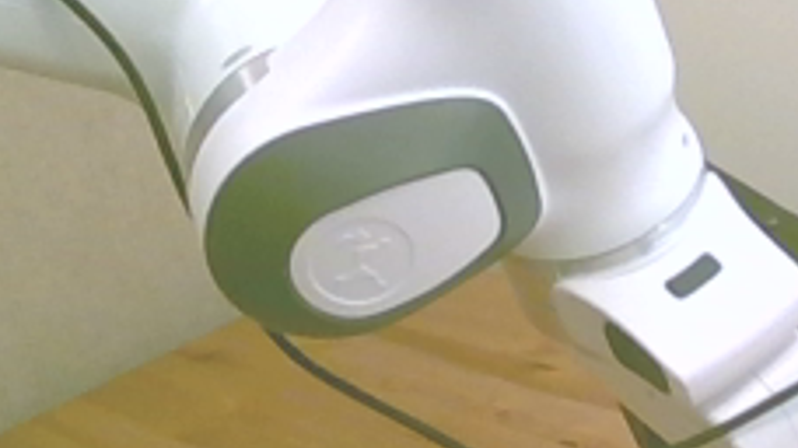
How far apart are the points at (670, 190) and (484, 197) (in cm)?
7.8
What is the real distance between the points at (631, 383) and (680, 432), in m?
0.03
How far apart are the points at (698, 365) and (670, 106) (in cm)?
9.1
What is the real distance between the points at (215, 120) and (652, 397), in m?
0.21
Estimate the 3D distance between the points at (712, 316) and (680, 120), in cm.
7.2
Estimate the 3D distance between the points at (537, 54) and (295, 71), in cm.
7.8
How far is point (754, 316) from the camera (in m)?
0.48
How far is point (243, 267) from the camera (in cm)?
43.8
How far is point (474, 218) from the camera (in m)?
0.45
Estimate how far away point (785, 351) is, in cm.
49.4
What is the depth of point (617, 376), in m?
0.58
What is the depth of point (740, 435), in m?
0.48
